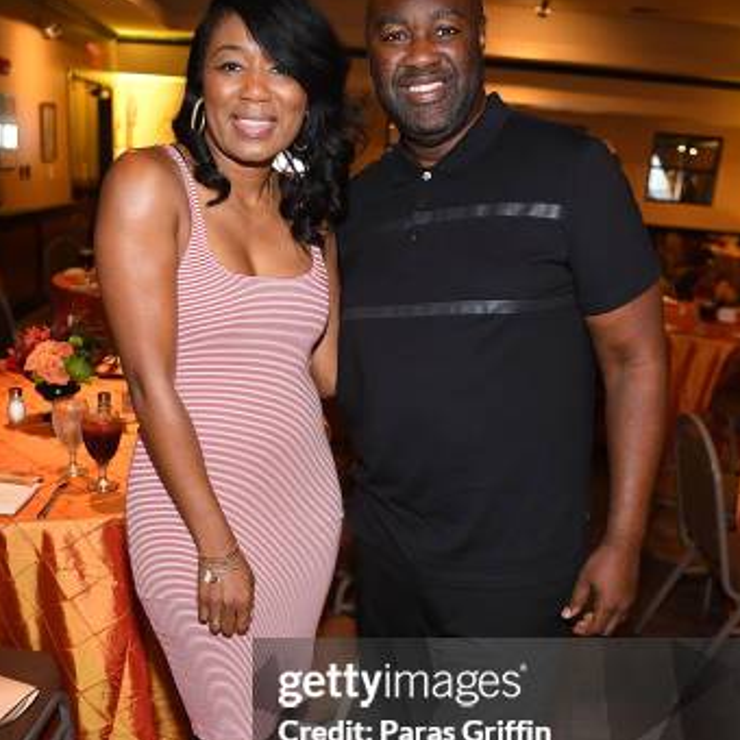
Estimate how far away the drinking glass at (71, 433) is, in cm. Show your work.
Edges: (65, 398), (71, 479)
Physical size ≈ 20.6 cm
Size in pixels = √((71 - 65)² + (479 - 398)²) = 81 px
Focal length ≈ 940 px
Depth = focal length · physical size / size in pixels = 940 · 20.6 / 81 = 239.1 cm
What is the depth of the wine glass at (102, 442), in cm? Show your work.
Edges: (102, 391), (102, 494)
Physical size ≈ 25.1 cm
Size in pixels = 494 - 391 = 103 px
Depth = focal length · physical size / size in pixels = 940 · 25.1 / 103 = 229.1 cm
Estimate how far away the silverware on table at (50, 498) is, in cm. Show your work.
Edges: (67, 478), (37, 519)
Physical size ≈ 12.8 cm
Size in pixels = √((67 - 37)² + (519 - 478)²) = 51 px
Depth = focal length · physical size / size in pixels = 940 · 12.8 / 51 = 235.9 cm
